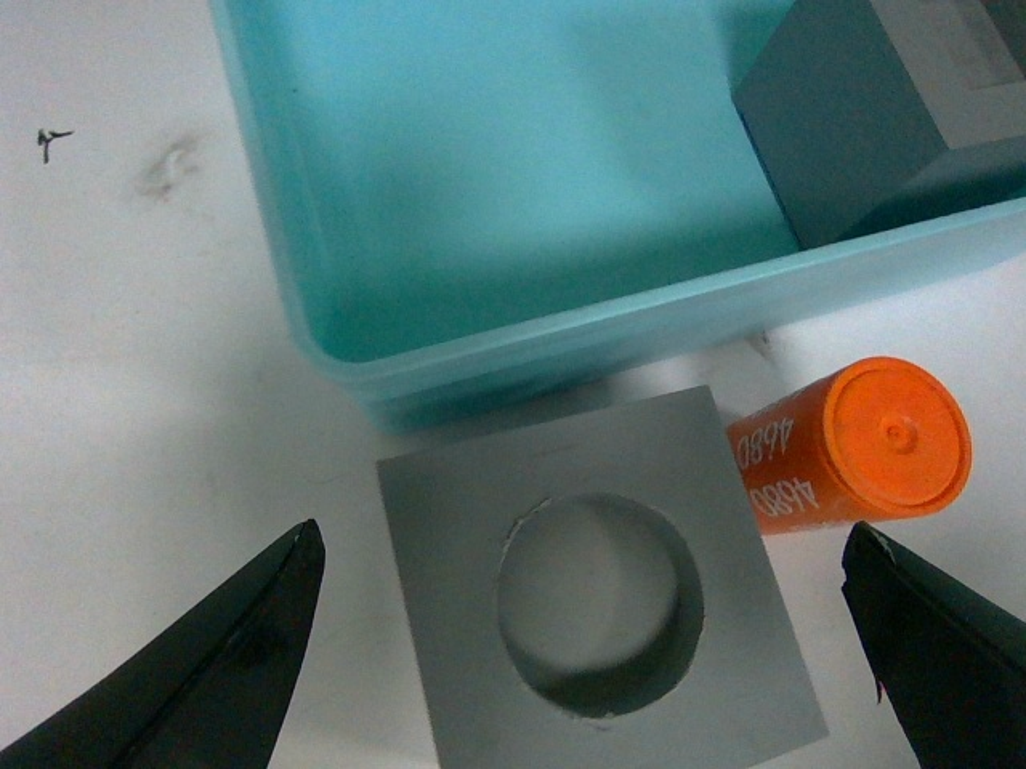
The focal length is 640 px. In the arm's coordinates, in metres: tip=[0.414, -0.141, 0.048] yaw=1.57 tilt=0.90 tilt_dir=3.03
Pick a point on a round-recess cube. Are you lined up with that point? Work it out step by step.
Round-recess cube: pixel (595, 601)
Where the gripper would land, going straight down: (515, 562)
Error right in the picture ≈ 0.019 m
Error up in the picture ≈ -0.008 m
Picture right, in the arm's axes = (cos(yaw), sin(yaw)) = (cos(1.57), sin(1.57)) = (0.001, 1.000)
Picture up, in the arm's axes = (-sin(yaw), cos(yaw)) = (-1.000, 0.001)
Move = error right × picture right + error up × picture up = 0.019 × (0.001, 1.000) + (-0.008) × (-1.000, 0.001) = (0.008, 0.019) m
Goal = tip + move = (0.414, -0.141) + (0.008, 0.019) = (0.422, -0.122) m
Distance to move = √(0.008² + 0.019²) = 0.021 m
Lined up (within 0.02 m)? 0.021 ≥ 0.02, so no
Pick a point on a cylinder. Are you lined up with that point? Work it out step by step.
Cylinder: pixel (858, 447)
Where the gripper would land, going straight down: (515, 562)
Error right in the picture ≈ 0.091 m
Error up in the picture ≈ 0.032 m
Picture right, in the arm's axes = (cos(yaw), sin(yaw)) = (cos(1.57), sin(1.57)) = (0.001, 1.000)
Picture up, in the arm's axes = (-sin(yaw), cos(yaw)) = (-1.000, 0.001)
Move = error right × picture right + error up × picture up = 0.091 × (0.001, 1.000) + 0.032 × (-1.000, 0.001) = (-0.032, 0.091) m
Goal = tip + move = (0.414, -0.141) + (-0.032, 0.091) = (0.382, -0.050) m
Distance to move = √((-0.032)² + 0.091²) = 0.096 m
Lined up (within 0.02 m)? 0.096 ≥ 0.02, so no
